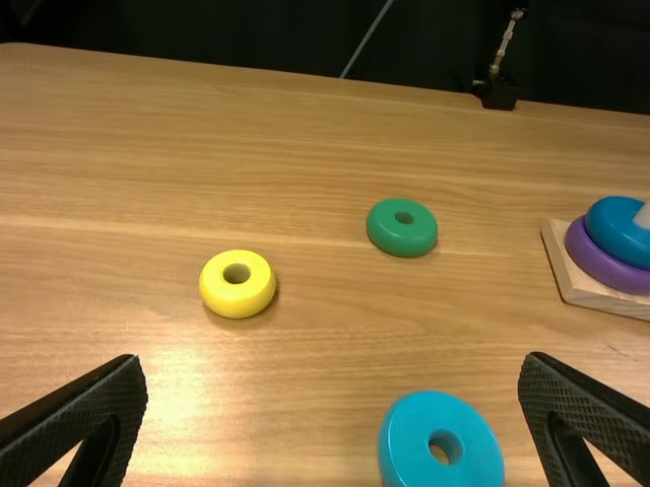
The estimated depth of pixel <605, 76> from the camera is 68 cm.
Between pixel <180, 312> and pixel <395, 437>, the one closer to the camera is pixel <395, 437>.
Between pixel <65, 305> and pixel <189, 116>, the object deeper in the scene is pixel <189, 116>.
